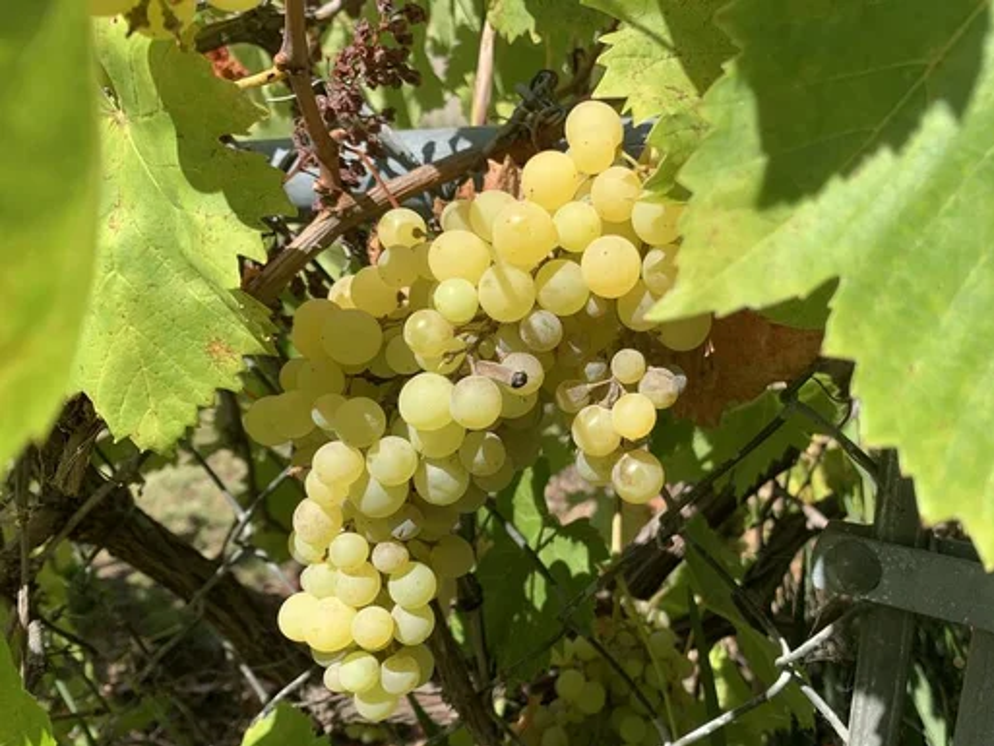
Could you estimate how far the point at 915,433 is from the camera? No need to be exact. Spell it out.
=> Thirty-six centimetres
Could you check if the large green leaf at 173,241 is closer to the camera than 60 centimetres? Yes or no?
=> Yes
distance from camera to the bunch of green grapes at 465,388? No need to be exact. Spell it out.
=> Forty-four centimetres
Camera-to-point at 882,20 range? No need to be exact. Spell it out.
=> Thirty-seven centimetres
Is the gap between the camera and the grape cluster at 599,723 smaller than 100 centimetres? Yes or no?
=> Yes
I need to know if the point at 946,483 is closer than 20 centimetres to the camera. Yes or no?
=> No
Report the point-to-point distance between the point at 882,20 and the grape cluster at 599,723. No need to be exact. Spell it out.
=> Thirty-nine centimetres
